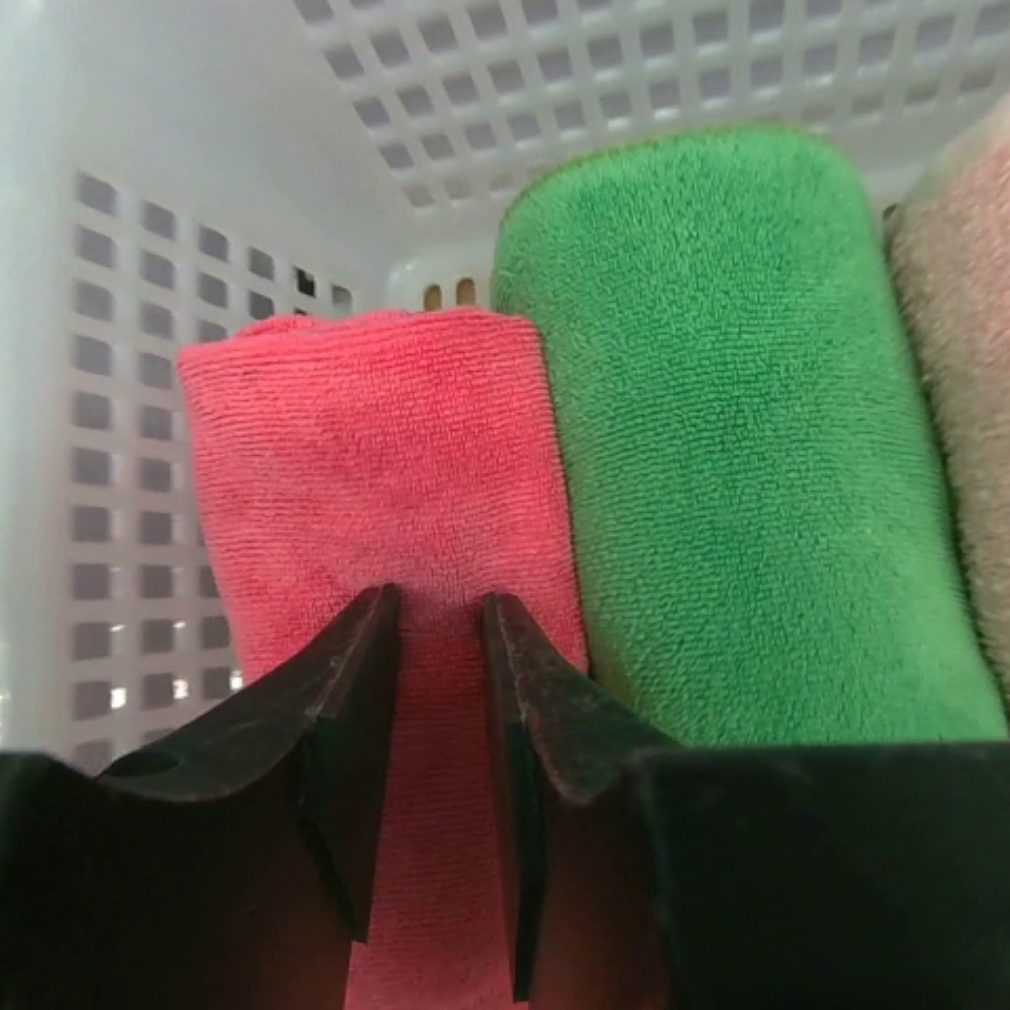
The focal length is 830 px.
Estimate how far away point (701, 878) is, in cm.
3.1
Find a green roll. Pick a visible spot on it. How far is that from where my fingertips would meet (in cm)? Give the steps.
Where the fingertips would meet: at (438, 606), depth: about 14.9 cm
Green roll: at (771, 583), depth: about 12.7 cm
Ahead = object depth - fingertip depth = 12.7 - 14.9 = -2.2 cm
Right of the fingertips: about 5.2 cm
Down from the fingertips: about -0.6 cm
Distance = sqrt(ahead^2 + right^2 + down^2) = sqrt((-2.2)^2 + 5.2^2 + (-0.6)^2) = 5.7 cm
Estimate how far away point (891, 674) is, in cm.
12.2
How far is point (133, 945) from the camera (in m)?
0.043
